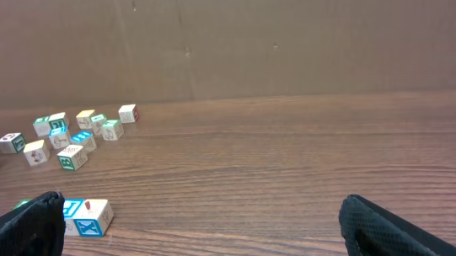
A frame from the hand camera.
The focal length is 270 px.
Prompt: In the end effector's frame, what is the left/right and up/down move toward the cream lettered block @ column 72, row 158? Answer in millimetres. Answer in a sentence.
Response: To line the gripper up with the cream lettered block @ column 72, row 158 in its own frame, it should move 225 millimetres left and 188 millimetres down.

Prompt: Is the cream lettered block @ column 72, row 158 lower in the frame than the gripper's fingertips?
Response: No.

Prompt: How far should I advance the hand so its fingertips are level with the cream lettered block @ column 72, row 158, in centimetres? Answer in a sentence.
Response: In the gripper's forward direction, the gap from the tips to the cream lettered block @ column 72, row 158 measures 29.4 centimetres.

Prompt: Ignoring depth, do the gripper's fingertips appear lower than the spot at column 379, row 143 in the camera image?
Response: Yes.

